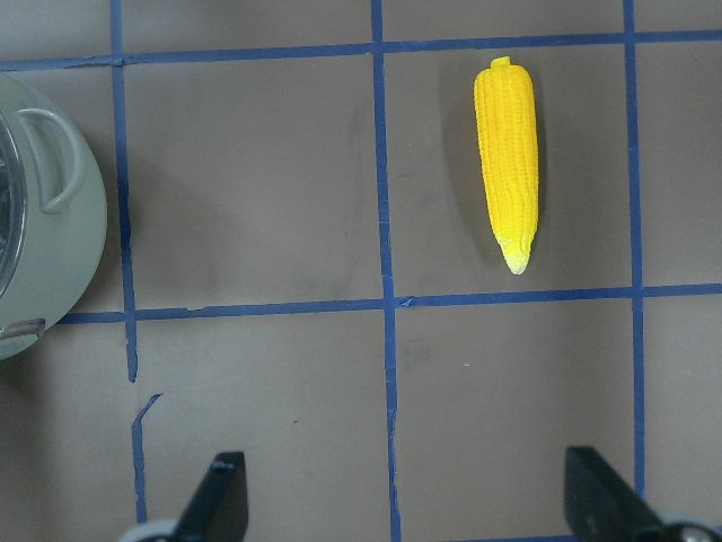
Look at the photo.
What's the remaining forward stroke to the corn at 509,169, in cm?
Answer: 30.1 cm
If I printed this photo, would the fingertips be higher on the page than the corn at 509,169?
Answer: no
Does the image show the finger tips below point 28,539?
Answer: no
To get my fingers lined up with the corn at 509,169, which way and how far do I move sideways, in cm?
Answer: 11.0 cm right
